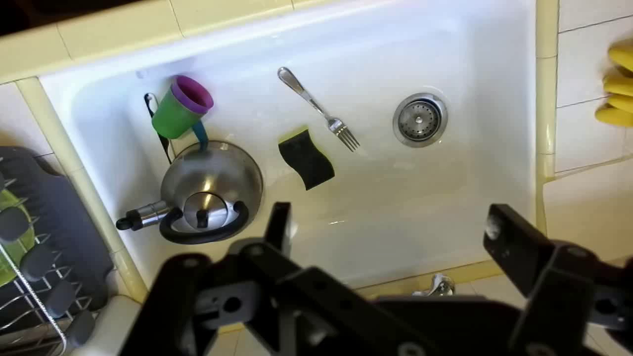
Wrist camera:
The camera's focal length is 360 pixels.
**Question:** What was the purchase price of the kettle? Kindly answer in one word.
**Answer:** Unknown

**Question:** Let me know the depth of the sponge seen at (308, 159). (in millimeters) Just the number.
**Answer:** 733

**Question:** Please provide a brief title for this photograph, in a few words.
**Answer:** Robot Gripper Above a Kitchen Sink

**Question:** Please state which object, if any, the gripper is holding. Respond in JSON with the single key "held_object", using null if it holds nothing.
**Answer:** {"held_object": null}

